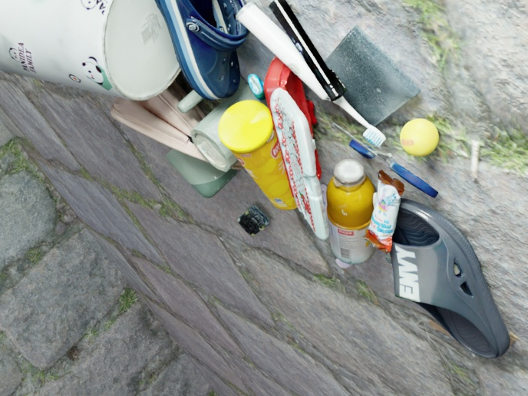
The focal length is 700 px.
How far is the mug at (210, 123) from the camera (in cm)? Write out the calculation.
Opposite edges: (255, 75), (216, 168)
True span parallel to the image plane ≈ 14.2 cm
Apparent span = √((255 - 216)² + (168 - 75)²) = 101 px
Depth = focal length · true span / apparent span = 700 · 14.2 / 101 = 98.4 cm
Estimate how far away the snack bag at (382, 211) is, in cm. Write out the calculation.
Opposite edges: (392, 177), (377, 248)
True span parallel to the image plane ≈ 8.9 cm
Apparent span = √((392 - 377)² + (248 - 177)²) = 73 px
Depth = focal length · true span / apparent span = 700 · 8.9 / 73 = 85.3 cm
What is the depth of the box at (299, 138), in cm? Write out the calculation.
Opposite edges: (277, 58), (327, 238)
True span parallel to the image plane ≈ 22.9 cm
Apparent span = √((327 - 277)² + (238 - 58)²) = 187 px
Depth = focal length · true span / apparent span = 700 · 22.9 / 187 = 85.7 cm
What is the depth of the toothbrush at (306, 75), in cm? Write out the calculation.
Opposite edges: (242, 7), (383, 143)
True span parallel to the image plane ≈ 22.3 cm
Apparent span = √((383 - 242)² + (143 - 7)²) = 196 px
Depth = focal length · true span / apparent span = 700 · 22.3 / 196 = 79.6 cm
